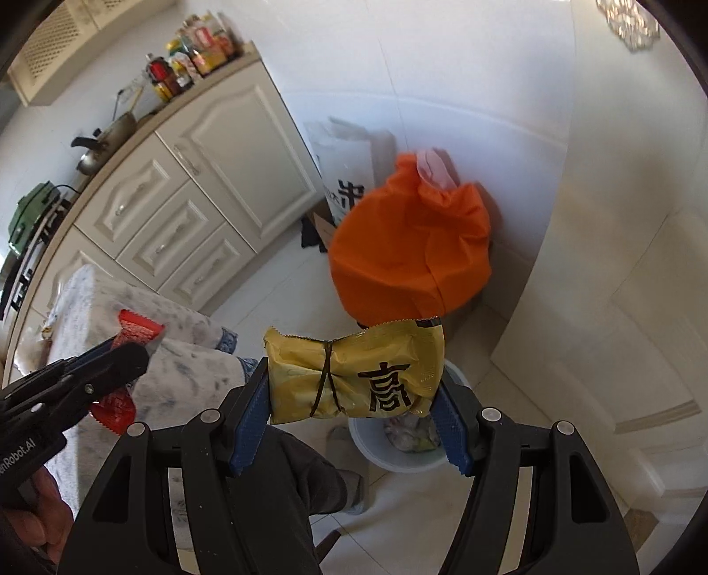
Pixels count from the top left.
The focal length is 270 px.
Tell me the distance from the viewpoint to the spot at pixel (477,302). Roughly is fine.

31 inches

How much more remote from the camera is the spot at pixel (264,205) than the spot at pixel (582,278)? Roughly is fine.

30 inches

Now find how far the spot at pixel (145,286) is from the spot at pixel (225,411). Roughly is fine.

41 inches

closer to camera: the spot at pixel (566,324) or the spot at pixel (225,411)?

the spot at pixel (225,411)

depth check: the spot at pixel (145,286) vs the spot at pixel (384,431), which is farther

the spot at pixel (145,286)

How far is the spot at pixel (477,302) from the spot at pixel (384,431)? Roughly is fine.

19 inches

